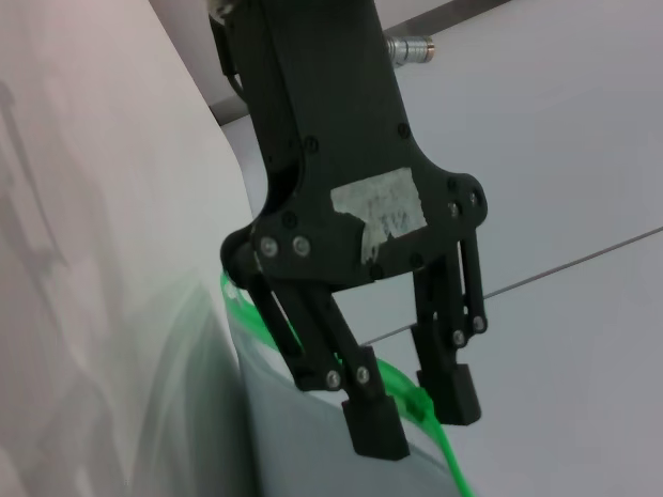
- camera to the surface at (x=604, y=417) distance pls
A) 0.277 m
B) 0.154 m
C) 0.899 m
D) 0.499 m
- D)
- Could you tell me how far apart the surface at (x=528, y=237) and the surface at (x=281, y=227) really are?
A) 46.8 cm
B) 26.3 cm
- A)
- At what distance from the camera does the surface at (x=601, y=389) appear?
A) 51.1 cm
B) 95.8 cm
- A)
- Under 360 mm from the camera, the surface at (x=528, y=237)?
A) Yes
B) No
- B)
